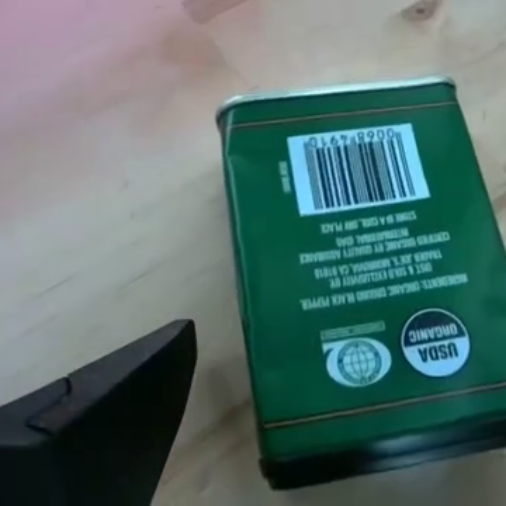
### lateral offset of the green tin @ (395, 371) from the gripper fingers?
5 millimetres to the right

